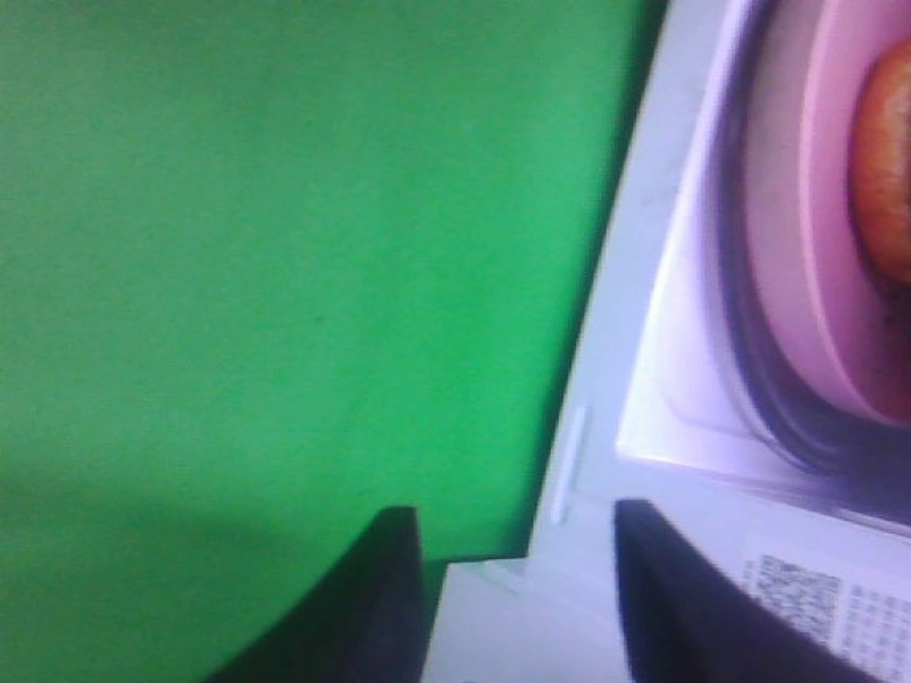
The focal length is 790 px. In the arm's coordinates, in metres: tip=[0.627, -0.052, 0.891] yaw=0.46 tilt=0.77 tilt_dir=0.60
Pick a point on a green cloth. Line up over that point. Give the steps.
Green cloth: at (302, 229)
Going straight down, the gripper lands at: (176, 386)
Offset right in the picture ≈ 0.038 m
Offset up in the picture ≈ 0.036 m
Picture right, in the arm's axes = (cos(yaw), sin(yaw)) = (cos(0.46), sin(0.46)) = (0.896, 0.444)
Picture up, in the arm's axes = (-sin(yaw), cos(yaw)) = (-0.444, 0.896)
Move = offset right · picture right + offset up · picture up = 0.038 · (0.896, 0.444) + 0.036 · (-0.444, 0.896) = (0.018, 0.049) m
New position = tip + move = (0.627, -0.052) + (0.018, 0.049) = (0.645, -0.003) m
Distance to move = √(0.018² + 0.049²) = 0.052 m
Lined up before the move (within 0.02 m)? 0.052 ≥ 0.02, so no
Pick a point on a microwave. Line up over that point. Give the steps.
Microwave: at (668, 358)
Going straight down, the gripper lands at: (176, 386)
Offset right in the picture ≈ 0.147 m
Offset up in the picture ≈ -0.012 m, ignoring height (the point only appears above the landing spot because of the viewpoint)
Picture right, in the arm's axes = (cos(yaw), sin(yaw)) = (cos(0.46), sin(0.46)) = (0.896, 0.444)
Picture up, in the arm's axes = (-sin(yaw), cos(yaw)) = (-0.444, 0.896)
Move = offset right · picture right + offset up · picture up = 0.147 · (0.896, 0.444) + (-0.012) · (-0.444, 0.896) = (0.137, 0.055) m
New position = tip + move = (0.627, -0.052) + (0.137, 0.055) = (0.764, 0.003) m
Distance to move = √(0.137² + 0.055²) = 0.148 m
Lined up before the move (within 0.02 m)? 0.148 ≥ 0.02, so no
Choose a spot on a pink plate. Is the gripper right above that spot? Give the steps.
Pink plate: at (883, 350)
Going straight down, the gripper lands at: (176, 386)
Offset right in the picture ≈ 0.271 m
Offset up in the picture ≈ -0.026 m, ignoring height (the point only appears above the landing spot because of the viewpoint)
Picture right, in the arm's axes = (cos(yaw), sin(yaw)) = (cos(0.46), sin(0.46)) = (0.896, 0.444)
Picture up, in the arm's axes = (-sin(yaw), cos(yaw)) = (-0.444, 0.896)
Move = offset right · picture right + offset up · picture up = 0.271 · (0.896, 0.444) + (-0.026) · (-0.444, 0.896) = (0.254, 0.097) m
New position = tip + move = (0.627, -0.052) + (0.254, 0.097) = (0.881, 0.045) m
Distance to move = √(0.254² + 0.097²) = 0.272 m
Lined up (within 0.02 m)? 0.272 ≥ 0.02, so no
